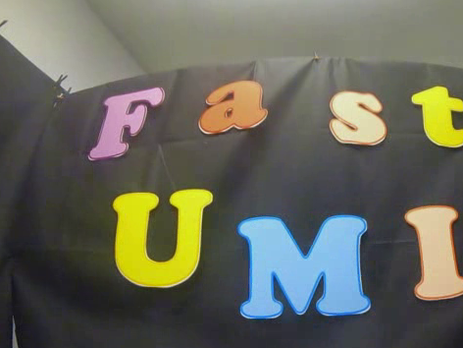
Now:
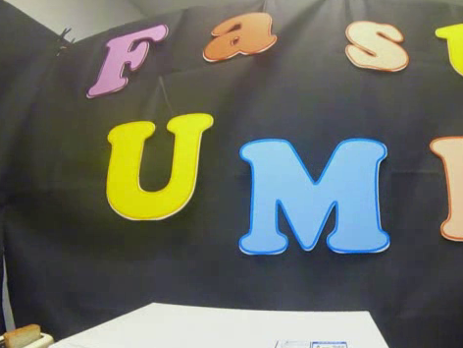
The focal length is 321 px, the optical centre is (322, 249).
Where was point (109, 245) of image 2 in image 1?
[120, 305]
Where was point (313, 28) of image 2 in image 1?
[300, 98]
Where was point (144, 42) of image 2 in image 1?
[142, 105]
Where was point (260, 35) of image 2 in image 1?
[252, 109]
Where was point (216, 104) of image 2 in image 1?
[214, 180]
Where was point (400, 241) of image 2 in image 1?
[380, 303]
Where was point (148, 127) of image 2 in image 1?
[152, 199]
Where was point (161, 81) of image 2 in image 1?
[160, 150]
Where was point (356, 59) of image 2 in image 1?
[339, 134]
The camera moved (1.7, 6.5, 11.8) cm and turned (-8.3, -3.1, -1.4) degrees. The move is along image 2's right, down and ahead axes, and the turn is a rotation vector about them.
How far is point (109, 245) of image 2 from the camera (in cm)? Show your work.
In image 1: (120, 305)
Lens distortion: too large to triangulate
Depth by eye ~ 70.6 cm
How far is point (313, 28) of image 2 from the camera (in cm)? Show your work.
In image 1: (300, 98)
Lens distortion: too large to triangulate
Depth by eye ~ 73.7 cm
